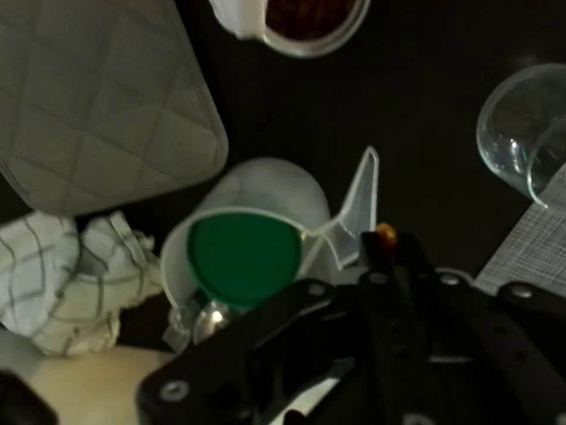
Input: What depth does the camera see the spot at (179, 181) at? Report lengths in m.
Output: around 0.396 m
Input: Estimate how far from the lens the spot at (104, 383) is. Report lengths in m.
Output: around 0.492 m
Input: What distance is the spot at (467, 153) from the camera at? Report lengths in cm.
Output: around 36.8 cm
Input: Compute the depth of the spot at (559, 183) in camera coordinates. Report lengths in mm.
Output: around 371 mm
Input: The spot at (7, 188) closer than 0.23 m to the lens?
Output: no
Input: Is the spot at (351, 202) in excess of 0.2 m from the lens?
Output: yes
